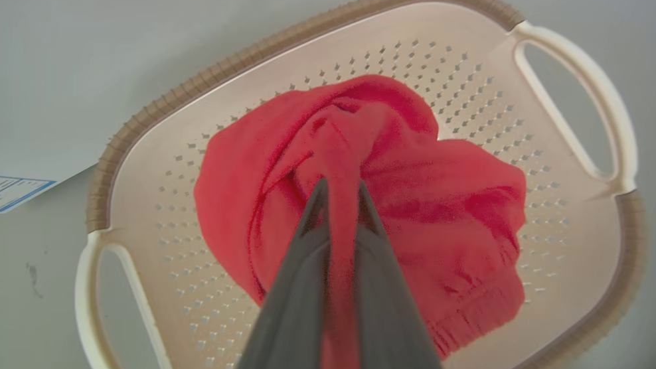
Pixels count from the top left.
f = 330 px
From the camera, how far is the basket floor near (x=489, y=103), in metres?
0.274 metres.

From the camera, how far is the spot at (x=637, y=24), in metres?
0.319 metres.

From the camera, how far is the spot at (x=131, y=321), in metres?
0.360 metres.

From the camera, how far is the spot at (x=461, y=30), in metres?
0.229 metres.

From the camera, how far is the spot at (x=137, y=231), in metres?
0.209 metres.

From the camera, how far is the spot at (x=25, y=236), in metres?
0.396 metres.

